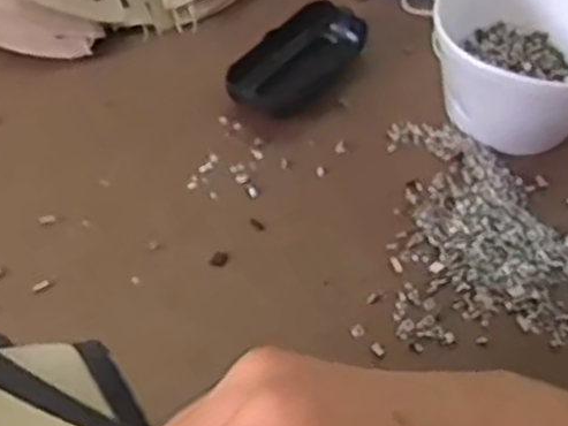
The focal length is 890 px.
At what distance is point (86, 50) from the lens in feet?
2.019

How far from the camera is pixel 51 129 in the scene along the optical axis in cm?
57.6

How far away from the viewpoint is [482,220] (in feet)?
1.780

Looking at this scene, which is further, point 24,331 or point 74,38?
point 74,38

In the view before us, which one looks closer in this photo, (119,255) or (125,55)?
(119,255)

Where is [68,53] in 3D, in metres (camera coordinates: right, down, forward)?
(-0.146, -0.108, 0.615)

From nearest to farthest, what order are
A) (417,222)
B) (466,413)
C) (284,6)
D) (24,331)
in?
1. (466,413)
2. (24,331)
3. (417,222)
4. (284,6)

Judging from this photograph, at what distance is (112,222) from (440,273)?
0.198 m

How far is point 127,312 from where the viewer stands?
0.500 meters

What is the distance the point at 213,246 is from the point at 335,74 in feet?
0.554

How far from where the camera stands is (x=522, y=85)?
0.527m

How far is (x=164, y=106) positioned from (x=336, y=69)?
12.3 cm

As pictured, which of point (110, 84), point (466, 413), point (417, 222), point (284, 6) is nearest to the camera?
point (466, 413)

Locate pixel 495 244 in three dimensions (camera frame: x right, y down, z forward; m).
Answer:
(0.129, 0.019, 0.534)

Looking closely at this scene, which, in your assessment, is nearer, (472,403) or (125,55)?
(472,403)

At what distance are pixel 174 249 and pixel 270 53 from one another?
0.534 feet

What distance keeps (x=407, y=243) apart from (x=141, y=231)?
6.30 inches

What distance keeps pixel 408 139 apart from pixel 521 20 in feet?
0.400

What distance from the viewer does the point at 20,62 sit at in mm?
610

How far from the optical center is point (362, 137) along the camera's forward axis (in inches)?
23.22

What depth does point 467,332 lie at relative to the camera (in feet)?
1.644

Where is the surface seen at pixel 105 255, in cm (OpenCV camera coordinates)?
(-10.4, 2.5, 52.3)

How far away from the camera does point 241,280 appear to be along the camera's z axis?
51.5cm
